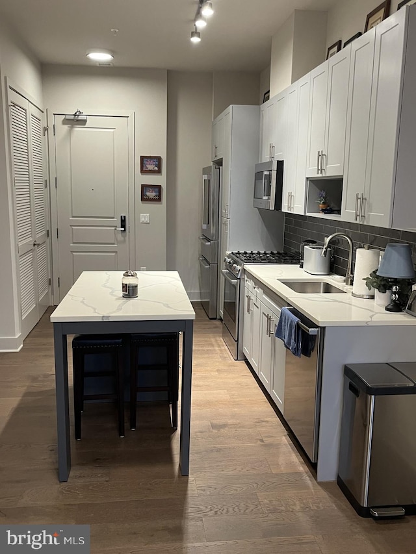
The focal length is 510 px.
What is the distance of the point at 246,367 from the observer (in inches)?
172

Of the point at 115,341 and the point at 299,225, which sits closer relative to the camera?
the point at 115,341

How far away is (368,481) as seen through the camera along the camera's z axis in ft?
7.75

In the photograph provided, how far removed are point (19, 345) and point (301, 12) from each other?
3.79m

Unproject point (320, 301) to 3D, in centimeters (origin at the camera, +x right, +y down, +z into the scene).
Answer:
(66, 14, 295)

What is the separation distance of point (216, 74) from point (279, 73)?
6.23 ft

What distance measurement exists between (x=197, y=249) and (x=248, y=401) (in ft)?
10.9

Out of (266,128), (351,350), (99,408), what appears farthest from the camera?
(266,128)

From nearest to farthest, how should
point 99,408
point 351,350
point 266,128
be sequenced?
point 351,350 → point 99,408 → point 266,128

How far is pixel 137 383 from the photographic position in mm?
3328

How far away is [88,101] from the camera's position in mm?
6062

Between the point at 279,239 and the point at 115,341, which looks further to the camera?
the point at 279,239

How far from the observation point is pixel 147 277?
3.63m

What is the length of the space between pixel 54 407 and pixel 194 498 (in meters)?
1.43

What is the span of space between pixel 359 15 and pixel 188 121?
3190 mm

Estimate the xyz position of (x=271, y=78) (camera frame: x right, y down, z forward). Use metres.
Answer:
(0.61, -1.91, 4.87)

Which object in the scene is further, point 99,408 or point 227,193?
point 227,193

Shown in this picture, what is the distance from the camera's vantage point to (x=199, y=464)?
2826mm

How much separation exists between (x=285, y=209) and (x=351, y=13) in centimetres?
149

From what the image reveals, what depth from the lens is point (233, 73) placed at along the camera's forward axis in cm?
625

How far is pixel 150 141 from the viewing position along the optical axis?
6227 mm

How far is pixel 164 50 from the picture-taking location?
531 cm

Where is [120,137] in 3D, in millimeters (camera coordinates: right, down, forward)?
(-1064, -1701, 6164)
